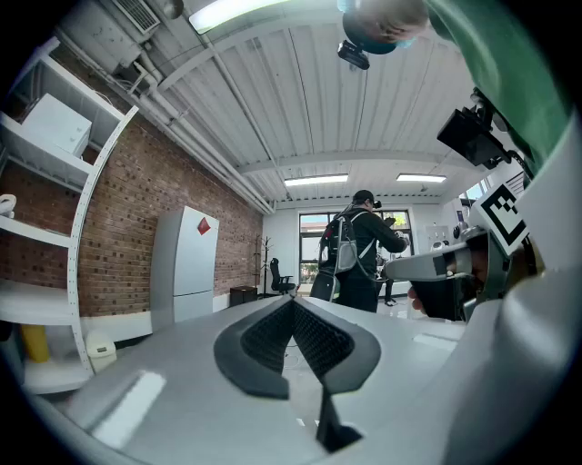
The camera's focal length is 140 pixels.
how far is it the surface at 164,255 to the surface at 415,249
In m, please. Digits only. 5.18
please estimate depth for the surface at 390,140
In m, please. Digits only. 1.72
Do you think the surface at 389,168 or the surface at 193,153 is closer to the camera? surface at 193,153
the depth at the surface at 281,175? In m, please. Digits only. 2.84
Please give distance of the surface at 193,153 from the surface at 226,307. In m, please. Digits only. 2.72
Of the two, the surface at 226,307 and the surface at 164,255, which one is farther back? surface at 226,307
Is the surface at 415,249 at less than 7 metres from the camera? yep
